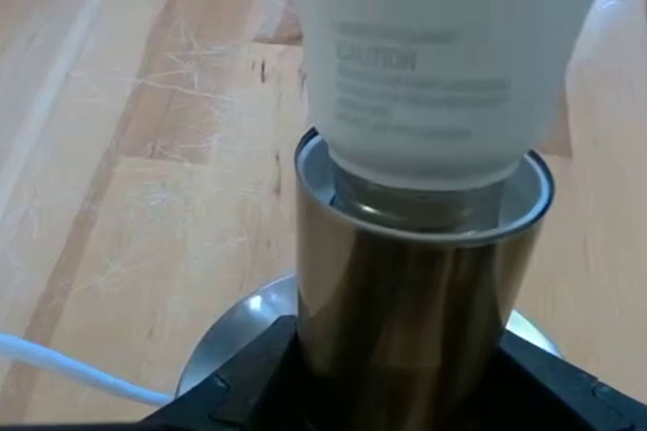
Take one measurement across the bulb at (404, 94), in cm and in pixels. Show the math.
Actual size ~ 3.0 cm
Endpoints: (309, 94), (557, 94)
Size in pixels = 557 - 309 = 248 px
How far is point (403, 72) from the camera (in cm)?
4.9
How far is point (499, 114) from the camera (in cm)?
5.2
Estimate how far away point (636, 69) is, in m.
0.246
